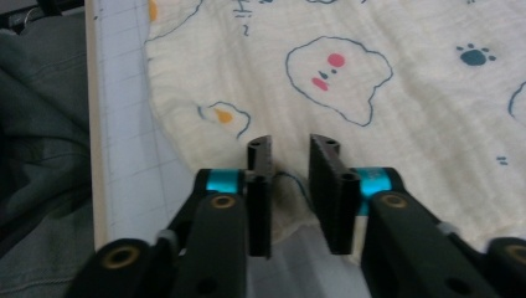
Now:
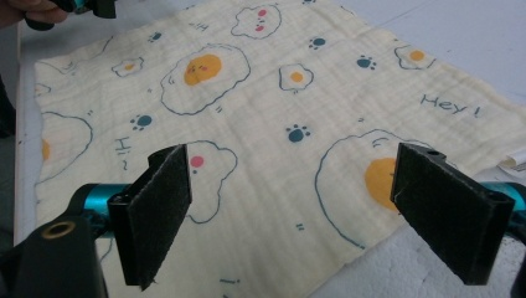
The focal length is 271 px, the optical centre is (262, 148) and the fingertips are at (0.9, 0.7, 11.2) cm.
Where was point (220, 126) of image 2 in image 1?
[364, 22]
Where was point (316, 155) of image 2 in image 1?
[506, 87]
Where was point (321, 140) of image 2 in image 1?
[514, 70]
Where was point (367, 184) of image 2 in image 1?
out of view
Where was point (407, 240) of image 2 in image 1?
out of view
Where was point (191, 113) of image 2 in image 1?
[325, 1]
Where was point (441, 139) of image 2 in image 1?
out of view
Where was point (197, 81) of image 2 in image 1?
out of view
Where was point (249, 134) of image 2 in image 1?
[412, 39]
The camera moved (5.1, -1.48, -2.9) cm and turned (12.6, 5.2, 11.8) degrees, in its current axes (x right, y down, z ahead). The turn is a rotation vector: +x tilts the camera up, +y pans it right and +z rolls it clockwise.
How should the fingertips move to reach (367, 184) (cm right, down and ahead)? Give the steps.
Same point in image 1: out of view, so can't triangulate
Depth by eye ≈ 14.8 cm
Right of the camera = (x - centre x) * depth / focal length = (367 - 262) * 14.8 / 271 = 5.7 cm
Down from the camera = (y - centre y) * depth / focal length = (184 - 148) * 14.8 / 271 = 2.0 cm
From the fingertips = (right, down, depth) - fingertips = (5.7, 2.0, 14.8) - (0.9, 0.7, 11.2) = (4.8, 1.3, 3.6) cm
Would the fingertips close on that exact spot? no
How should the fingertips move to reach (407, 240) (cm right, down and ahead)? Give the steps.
Same point in image 1: out of view, so can't triangulate
Depth by eye ≈ 12.8 cm
Right of the camera = (x - centre x) * depth / focal length = (407 - 262) * 12.8 / 271 = 6.8 cm
Down from the camera = (y - centre y) * depth / focal length = (240 - 148) * 12.8 / 271 = 4.3 cm
From the fingertips = (right, down, depth) - fingertips = (6.8, 4.3, 12.8) - (0.9, 0.7, 11.2) = (5.9, 3.6, 1.6) cm
Would the fingertips close on that exact spot? no
